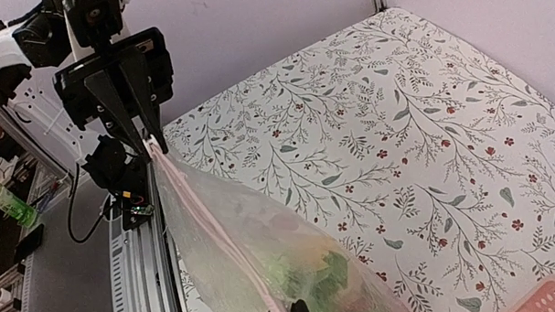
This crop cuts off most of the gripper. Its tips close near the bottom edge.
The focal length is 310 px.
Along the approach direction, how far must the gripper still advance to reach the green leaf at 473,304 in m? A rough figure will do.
about 0.13 m
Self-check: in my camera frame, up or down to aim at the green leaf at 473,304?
down
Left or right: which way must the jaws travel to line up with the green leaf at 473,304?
right
